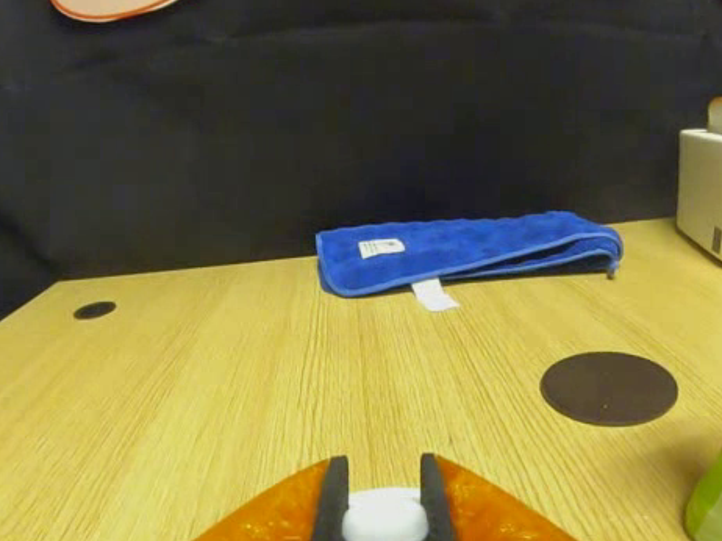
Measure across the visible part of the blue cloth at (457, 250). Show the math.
Real size: about 36.6 cm
Opposite edges: (319, 264), (616, 235)
Size in pixels = sqrt((616 - 319)^2 + (264 - 235)^2) = 298 px
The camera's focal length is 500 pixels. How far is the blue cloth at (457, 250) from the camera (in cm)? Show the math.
Depth = focal length * real size / size in pixels = 500 * 36.6 / 298 = 61.4 cm
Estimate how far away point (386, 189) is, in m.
0.66
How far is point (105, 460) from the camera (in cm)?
28.1
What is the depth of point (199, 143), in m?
0.64
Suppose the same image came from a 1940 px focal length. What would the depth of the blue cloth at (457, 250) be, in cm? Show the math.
Depth = focal length * real size / size in pixels = 1940 * 36.6 / 298 = 238.3 cm
